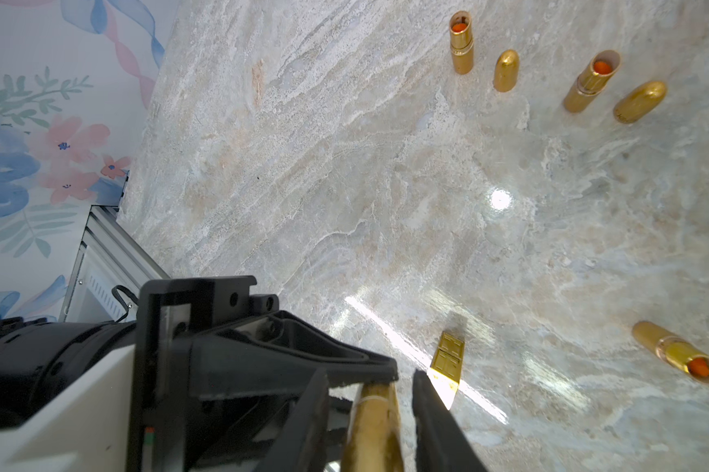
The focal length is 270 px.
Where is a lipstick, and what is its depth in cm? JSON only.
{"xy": [372, 436], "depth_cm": 7.6}
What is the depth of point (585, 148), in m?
0.229
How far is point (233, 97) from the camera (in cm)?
37.1
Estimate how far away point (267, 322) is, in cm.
14.7
